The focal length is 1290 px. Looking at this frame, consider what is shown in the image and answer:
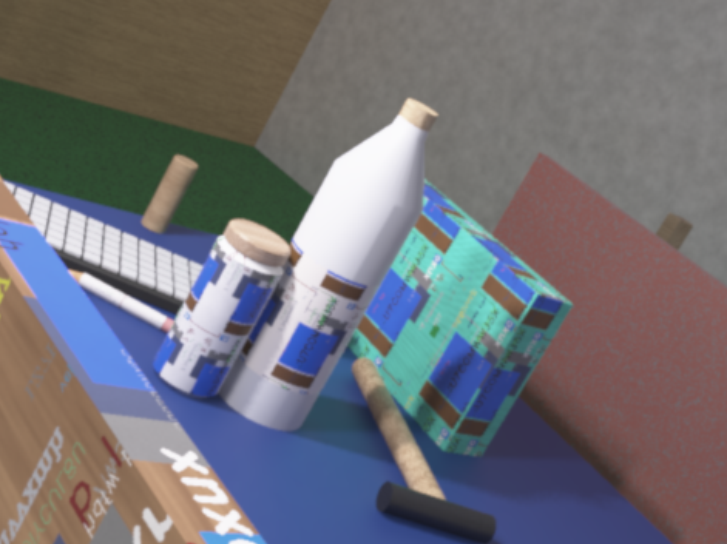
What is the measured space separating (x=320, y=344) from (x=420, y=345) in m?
0.248

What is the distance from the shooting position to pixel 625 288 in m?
1.663

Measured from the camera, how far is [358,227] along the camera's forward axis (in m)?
1.100

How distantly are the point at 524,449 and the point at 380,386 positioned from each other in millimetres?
218

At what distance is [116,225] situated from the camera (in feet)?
4.682

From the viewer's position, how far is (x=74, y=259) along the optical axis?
1.245m

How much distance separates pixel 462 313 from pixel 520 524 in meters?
0.224

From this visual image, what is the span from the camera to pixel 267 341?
1138 millimetres

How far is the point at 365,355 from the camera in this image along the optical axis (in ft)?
4.667

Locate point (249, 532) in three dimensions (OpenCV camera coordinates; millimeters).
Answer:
(-23, 52, 261)

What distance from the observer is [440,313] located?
4.429 ft

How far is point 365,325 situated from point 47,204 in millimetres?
361

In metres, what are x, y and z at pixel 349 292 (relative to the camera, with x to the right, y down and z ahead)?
(-0.012, 0.017, 1.120)

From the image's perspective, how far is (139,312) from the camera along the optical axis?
4.014 ft

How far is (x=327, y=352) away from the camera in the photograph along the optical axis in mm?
1143

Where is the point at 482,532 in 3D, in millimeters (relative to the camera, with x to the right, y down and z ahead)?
(105, 230, 1140)

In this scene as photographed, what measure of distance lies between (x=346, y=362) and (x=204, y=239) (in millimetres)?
254
